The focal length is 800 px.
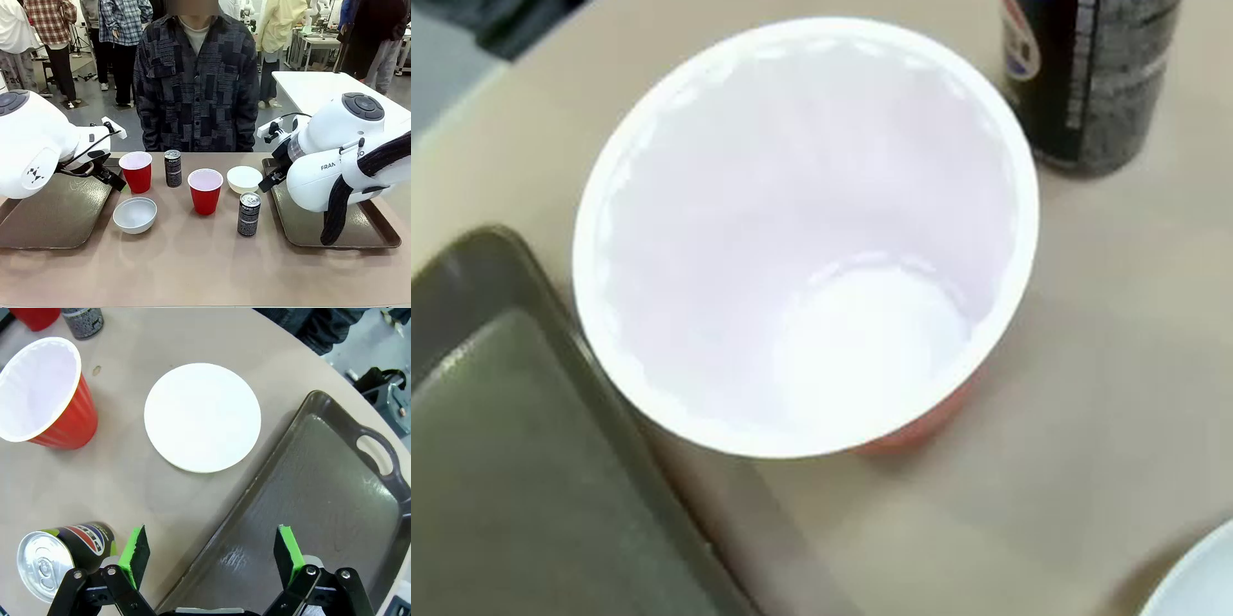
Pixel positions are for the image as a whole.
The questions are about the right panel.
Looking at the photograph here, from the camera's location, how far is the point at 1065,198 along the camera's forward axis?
260mm

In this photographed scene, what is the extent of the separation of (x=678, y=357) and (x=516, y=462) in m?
0.122

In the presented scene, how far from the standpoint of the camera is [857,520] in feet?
0.781

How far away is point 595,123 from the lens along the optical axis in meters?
0.299

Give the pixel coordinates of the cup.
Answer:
(804, 239)

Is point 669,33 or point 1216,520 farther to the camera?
point 669,33

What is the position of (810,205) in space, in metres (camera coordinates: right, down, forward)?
(-0.003, -0.027, 0.211)

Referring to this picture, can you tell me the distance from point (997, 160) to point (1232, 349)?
0.134 m

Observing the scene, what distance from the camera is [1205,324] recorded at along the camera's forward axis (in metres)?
0.236

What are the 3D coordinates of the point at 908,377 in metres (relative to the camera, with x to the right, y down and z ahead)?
(0.026, 0.021, 0.241)

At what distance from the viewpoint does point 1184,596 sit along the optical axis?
192 mm

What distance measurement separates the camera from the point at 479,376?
0.273 meters

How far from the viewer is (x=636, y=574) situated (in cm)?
24.6

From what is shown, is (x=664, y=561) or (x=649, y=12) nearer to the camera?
(x=664, y=561)

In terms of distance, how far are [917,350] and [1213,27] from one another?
171 mm

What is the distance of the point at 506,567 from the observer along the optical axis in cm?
25.1

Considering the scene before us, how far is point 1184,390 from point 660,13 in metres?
0.243

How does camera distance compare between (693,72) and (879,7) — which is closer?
(693,72)
